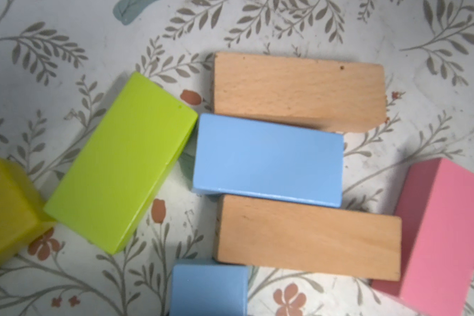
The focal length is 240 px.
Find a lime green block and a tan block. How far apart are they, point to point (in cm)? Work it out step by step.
Lime green block: at (123, 162), depth ≈ 9.0 cm
Tan block: at (307, 235), depth ≈ 9.4 cm
Offset across the image ≈ 7.6 cm
Depth offset = 9.4 − 9.0 = 0.4 cm
Total distance = √(offset across the image² + depth offset²) = √(7.6² + 0.4²) = 7.6 cm
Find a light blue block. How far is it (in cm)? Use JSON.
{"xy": [206, 294], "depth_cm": 8.8}
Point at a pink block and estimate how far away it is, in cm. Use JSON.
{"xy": [442, 239], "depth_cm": 9.9}
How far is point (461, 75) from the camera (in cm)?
12.5
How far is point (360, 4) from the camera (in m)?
0.124
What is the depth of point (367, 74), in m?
0.103
